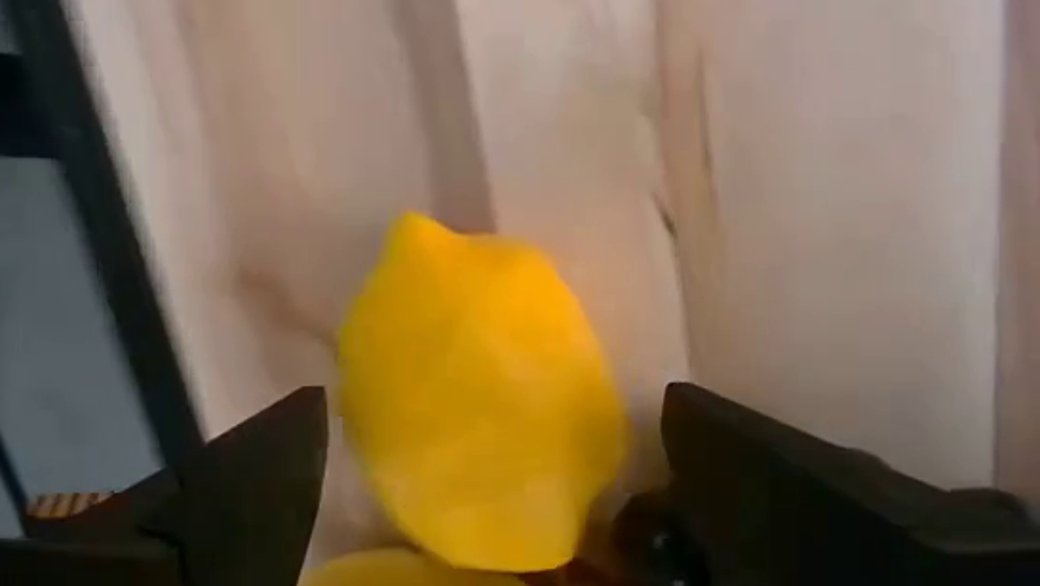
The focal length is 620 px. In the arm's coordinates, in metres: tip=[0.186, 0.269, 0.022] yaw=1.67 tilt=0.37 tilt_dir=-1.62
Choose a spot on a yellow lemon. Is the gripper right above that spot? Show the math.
Yellow lemon: pixel (480, 398)
Going straight down, the gripper lands at: (513, 396)
Offset right in the picture ≈ -0.006 m
Offset up in the picture ≈ 0.000 m
Picture right, in the arm's axes = (cos(yaw), sin(yaw)) = (cos(1.67), sin(1.67)) = (-0.099, 0.995)
Picture up, in the arm's axes = (-sin(yaw), cos(yaw)) = (-0.995, -0.099)
Move = offset right * picture right + offset up * picture up = -0.006 * (-0.099, 0.995) + 0.000 * (-0.995, -0.099) = (0.001, -0.006) m
Target = tip + move = (0.186, 0.269) + (0.001, -0.006) = (0.187, 0.263) m
Distance to move = sqrt(0.001^2 + (-0.006)^2) = 0.006 m
Lined up (within 0.02 m)? 0.006 < 0.02, so yes
